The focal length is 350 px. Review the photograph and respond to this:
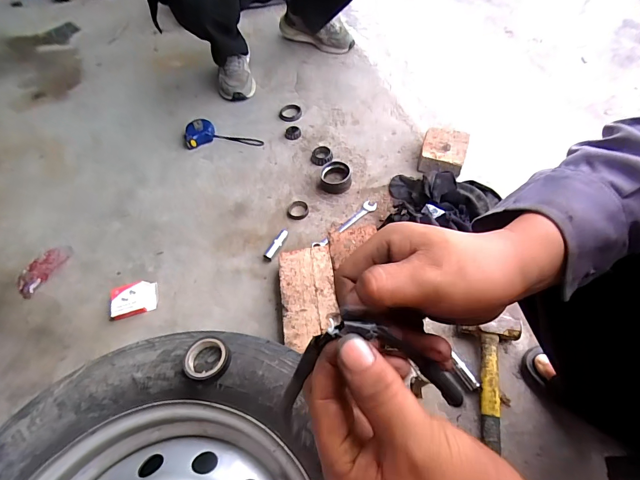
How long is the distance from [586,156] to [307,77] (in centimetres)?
113.7

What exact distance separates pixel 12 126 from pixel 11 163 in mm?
141

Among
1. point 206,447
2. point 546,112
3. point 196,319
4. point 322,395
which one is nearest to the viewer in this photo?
point 322,395

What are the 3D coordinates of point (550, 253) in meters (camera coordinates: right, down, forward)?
(0.147, 0.009, 0.214)

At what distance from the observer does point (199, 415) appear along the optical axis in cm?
46.5

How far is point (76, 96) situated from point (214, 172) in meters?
0.64

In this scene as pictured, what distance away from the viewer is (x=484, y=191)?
78.7cm

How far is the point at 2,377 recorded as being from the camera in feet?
2.35

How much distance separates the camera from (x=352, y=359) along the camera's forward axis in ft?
0.56

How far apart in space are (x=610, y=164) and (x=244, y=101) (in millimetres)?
1028

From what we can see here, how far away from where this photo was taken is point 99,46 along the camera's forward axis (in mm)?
1411

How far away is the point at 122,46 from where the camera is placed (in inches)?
55.33

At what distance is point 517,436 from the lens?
55.4 centimetres

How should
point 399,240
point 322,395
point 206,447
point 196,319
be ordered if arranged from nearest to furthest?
point 322,395, point 399,240, point 206,447, point 196,319

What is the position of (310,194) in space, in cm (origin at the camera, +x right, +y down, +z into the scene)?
(-2.1, -11.6, 91.0)

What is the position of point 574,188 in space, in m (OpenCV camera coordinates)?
(0.179, -0.035, 0.236)

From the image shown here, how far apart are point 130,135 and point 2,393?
2.378ft

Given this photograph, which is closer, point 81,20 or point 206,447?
point 206,447

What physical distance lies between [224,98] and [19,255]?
666mm

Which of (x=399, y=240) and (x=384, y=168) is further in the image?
(x=384, y=168)

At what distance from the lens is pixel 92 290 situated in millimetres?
800

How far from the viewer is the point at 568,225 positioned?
8.59 inches
